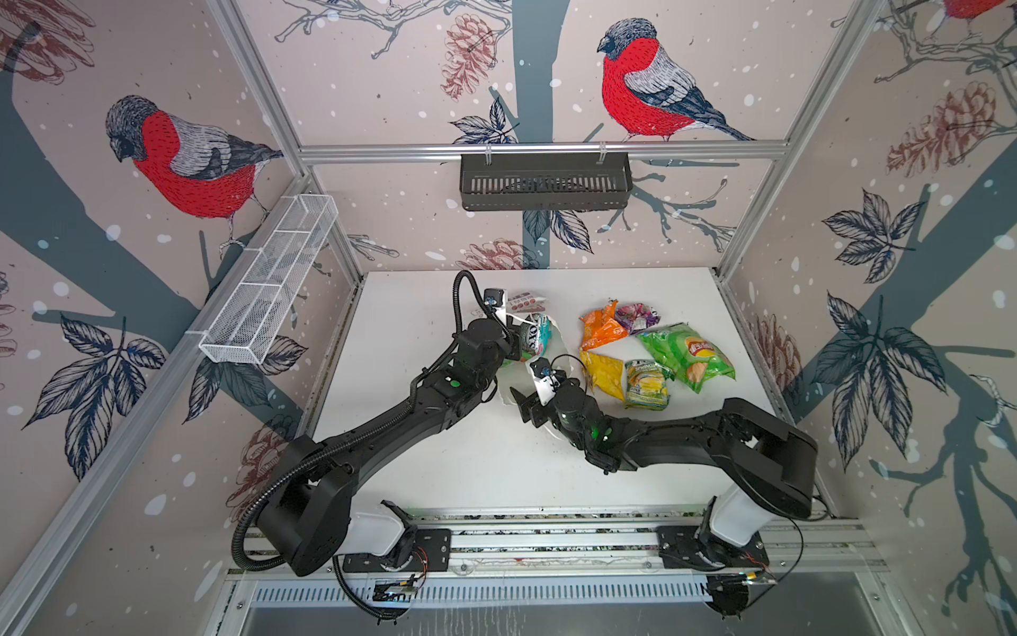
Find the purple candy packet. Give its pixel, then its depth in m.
(628, 313), 1.036 m
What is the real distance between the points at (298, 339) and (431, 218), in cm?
48.0
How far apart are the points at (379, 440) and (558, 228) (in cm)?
83.9
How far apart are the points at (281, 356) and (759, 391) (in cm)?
117.2
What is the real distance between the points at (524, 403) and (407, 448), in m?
0.282
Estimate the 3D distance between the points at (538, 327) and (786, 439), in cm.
57.2
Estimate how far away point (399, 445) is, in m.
0.621
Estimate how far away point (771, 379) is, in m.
1.037
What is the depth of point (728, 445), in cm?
46.6
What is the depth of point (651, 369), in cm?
93.1
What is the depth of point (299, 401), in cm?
96.8
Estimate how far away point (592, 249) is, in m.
1.218
